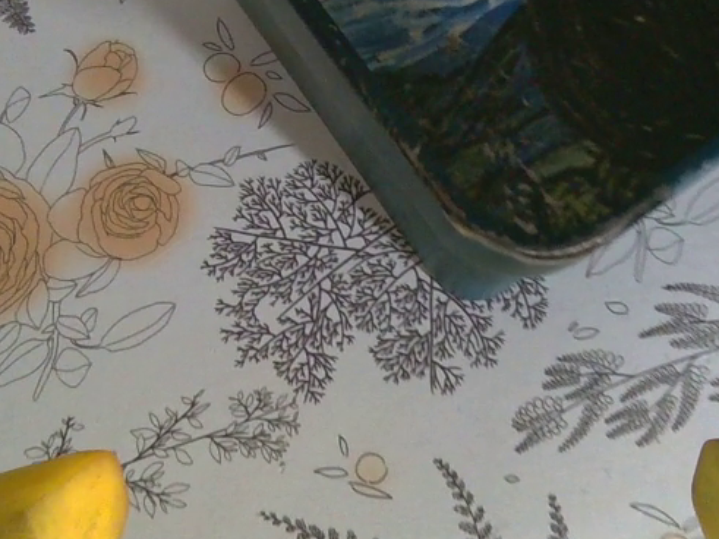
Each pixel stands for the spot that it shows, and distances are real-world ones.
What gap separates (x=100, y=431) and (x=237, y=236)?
0.192ft

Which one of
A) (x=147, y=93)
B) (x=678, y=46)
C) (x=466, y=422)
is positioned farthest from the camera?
(x=147, y=93)

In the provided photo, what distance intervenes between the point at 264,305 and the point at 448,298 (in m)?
0.046

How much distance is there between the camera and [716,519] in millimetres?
85

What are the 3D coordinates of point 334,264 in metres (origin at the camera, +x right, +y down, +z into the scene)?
(-0.006, -0.001, 0.146)

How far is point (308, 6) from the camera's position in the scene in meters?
0.075

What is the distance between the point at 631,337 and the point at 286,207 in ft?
0.305

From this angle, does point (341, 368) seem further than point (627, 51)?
Yes

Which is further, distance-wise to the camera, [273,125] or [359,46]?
[273,125]

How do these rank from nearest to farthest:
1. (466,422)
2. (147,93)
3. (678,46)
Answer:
(678,46), (466,422), (147,93)

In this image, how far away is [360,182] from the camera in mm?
149

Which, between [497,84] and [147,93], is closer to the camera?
[497,84]

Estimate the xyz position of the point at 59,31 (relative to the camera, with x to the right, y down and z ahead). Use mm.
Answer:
(-83, -66, 163)

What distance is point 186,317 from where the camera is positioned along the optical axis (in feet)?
0.482

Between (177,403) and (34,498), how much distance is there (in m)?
0.065

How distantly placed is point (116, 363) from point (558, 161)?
0.397ft

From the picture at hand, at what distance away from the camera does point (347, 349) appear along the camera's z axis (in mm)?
142

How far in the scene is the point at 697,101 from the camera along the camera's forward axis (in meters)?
0.069

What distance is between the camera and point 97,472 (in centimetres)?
9.1

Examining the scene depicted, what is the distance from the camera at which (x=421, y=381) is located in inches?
5.49

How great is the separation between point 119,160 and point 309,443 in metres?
0.089

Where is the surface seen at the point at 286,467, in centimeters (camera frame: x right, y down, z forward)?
(-1.8, 4.8, 13.9)

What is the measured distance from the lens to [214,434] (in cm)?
14.2
